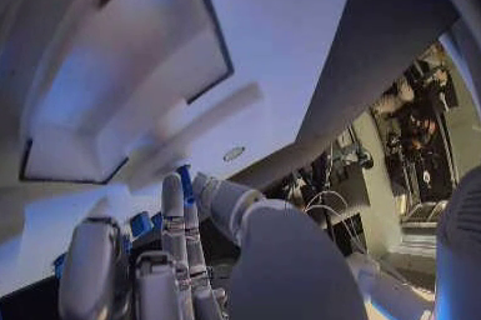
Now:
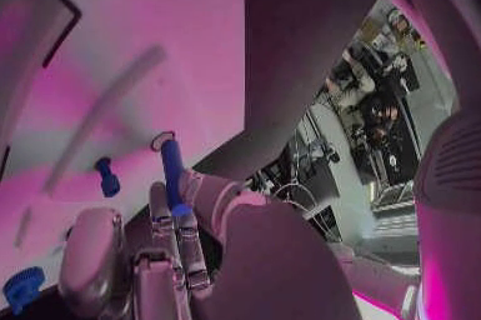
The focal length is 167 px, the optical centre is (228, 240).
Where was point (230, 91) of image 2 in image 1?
[294, 116]
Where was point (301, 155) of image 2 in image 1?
[335, 157]
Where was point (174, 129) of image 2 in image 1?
[245, 145]
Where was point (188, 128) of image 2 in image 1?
[254, 142]
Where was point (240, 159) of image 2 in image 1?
[283, 163]
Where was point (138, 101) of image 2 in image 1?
[228, 125]
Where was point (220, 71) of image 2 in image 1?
[292, 103]
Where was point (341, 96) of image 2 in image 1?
[379, 102]
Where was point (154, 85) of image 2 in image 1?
[244, 114]
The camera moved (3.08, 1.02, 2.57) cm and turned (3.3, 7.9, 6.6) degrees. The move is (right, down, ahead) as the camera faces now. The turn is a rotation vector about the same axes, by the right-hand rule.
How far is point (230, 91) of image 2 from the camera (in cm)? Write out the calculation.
Match in image 1: (294, 116)
Lens distortion: too large to triangulate
Estimated depth ≈ 12.2 cm
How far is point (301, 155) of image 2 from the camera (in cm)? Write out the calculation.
Match in image 1: (335, 157)
Lens distortion: too large to triangulate
Estimated depth ≈ 130.1 cm
